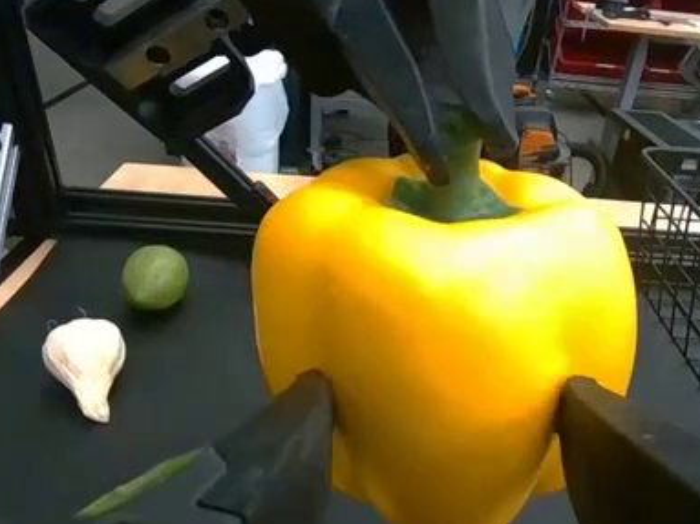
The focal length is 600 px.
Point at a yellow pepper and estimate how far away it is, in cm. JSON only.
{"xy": [446, 314], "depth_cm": 9.0}
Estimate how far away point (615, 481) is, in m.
0.08
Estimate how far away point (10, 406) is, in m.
0.37
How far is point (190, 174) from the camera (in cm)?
66.6
